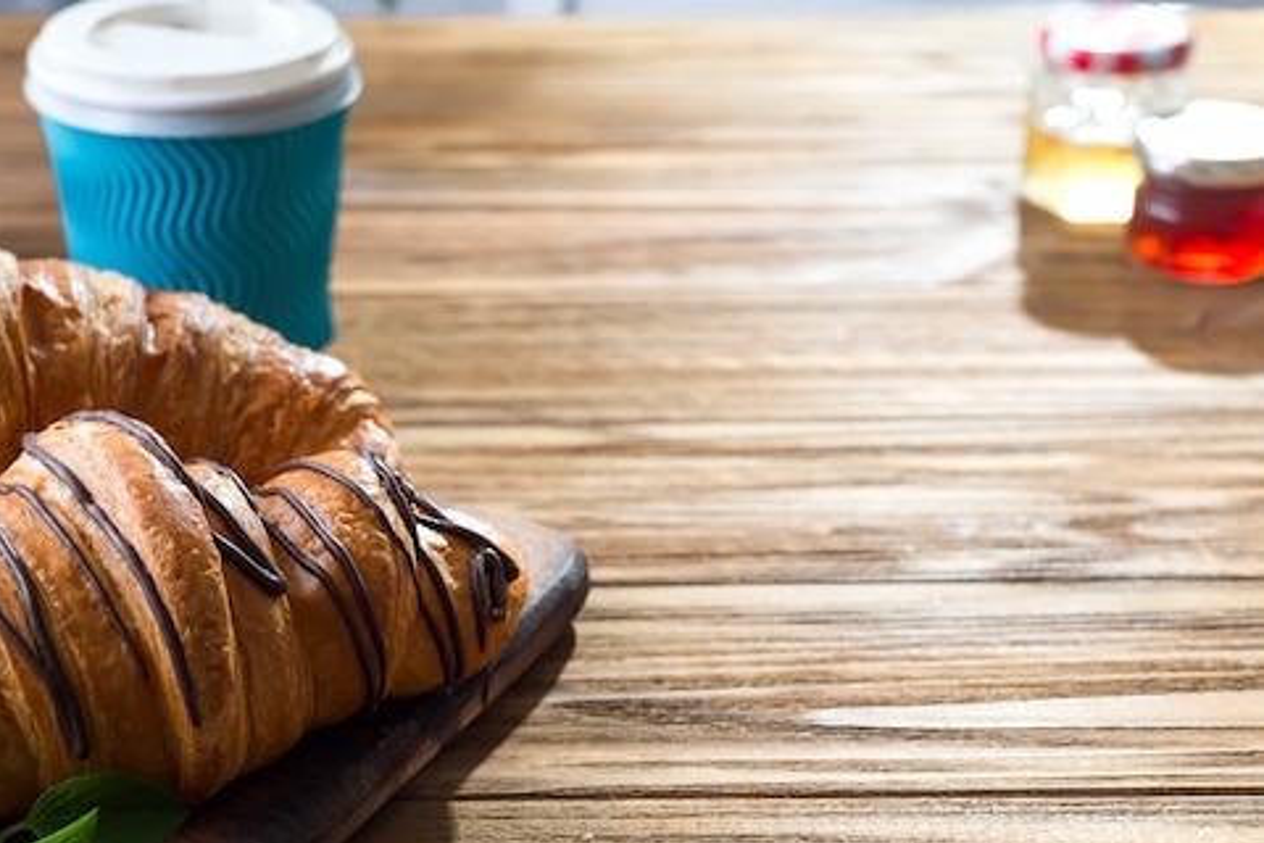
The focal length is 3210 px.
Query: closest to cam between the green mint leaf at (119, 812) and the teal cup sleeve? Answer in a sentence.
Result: From the camera's viewpoint, the closer of the green mint leaf at (119, 812) and the teal cup sleeve is the green mint leaf.
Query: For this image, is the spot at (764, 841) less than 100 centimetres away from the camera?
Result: yes
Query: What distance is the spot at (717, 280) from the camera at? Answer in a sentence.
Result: The distance from the camera to the spot at (717, 280) is 88.6 centimetres.
